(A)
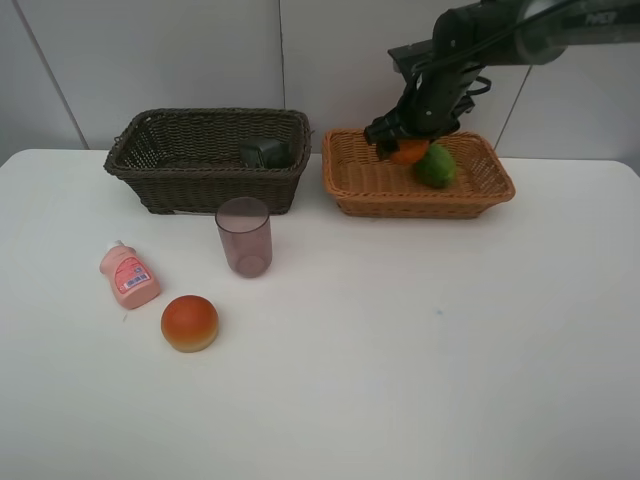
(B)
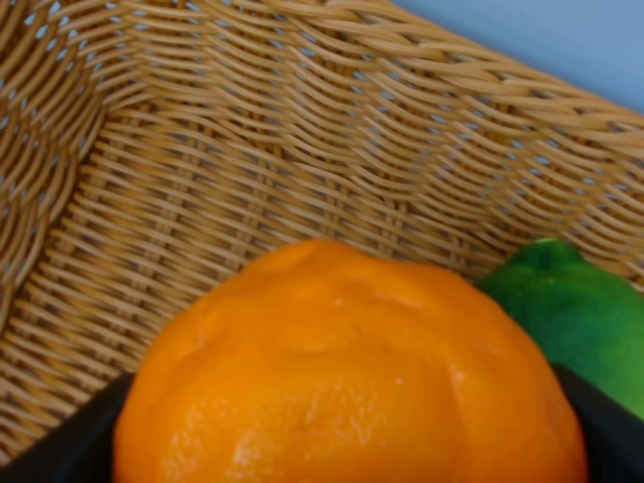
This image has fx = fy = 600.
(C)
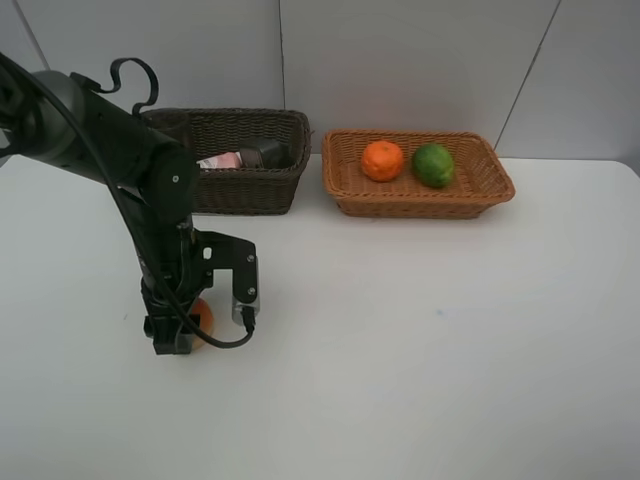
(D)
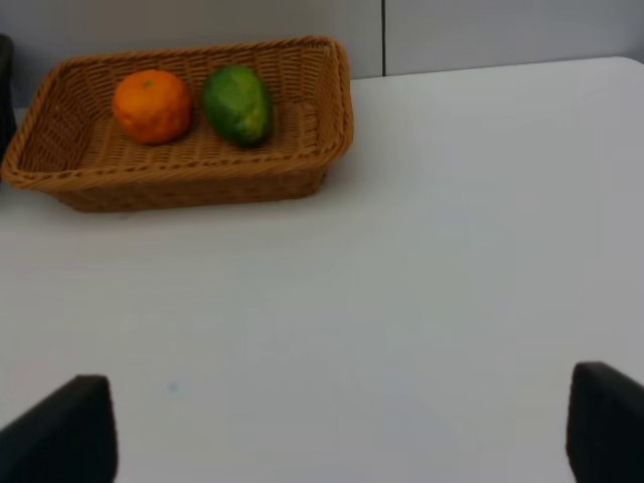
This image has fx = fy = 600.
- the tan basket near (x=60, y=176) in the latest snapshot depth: 19.1 inches
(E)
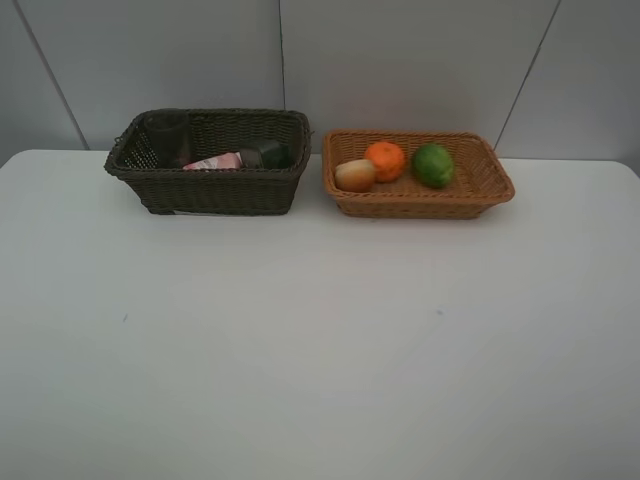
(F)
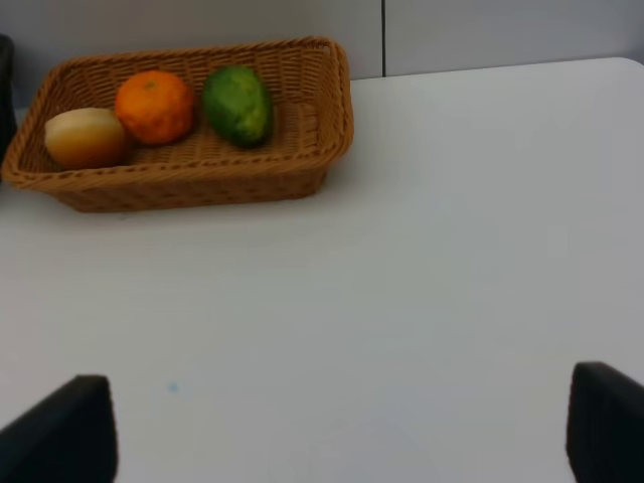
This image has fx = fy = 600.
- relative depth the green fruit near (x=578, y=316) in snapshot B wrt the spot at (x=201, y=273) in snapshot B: -1.8 inches
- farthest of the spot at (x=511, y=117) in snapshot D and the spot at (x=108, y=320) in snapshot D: the spot at (x=511, y=117) in snapshot D
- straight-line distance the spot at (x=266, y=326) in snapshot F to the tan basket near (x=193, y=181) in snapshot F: 5.4 inches
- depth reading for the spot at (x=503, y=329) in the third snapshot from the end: 16.7 inches
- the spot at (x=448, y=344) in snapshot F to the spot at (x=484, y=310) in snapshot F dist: 1.6 inches
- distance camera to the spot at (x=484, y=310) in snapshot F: 17.3 inches
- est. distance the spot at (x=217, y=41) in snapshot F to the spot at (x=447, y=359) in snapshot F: 16.1 inches
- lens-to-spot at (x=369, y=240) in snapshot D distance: 19.5 inches
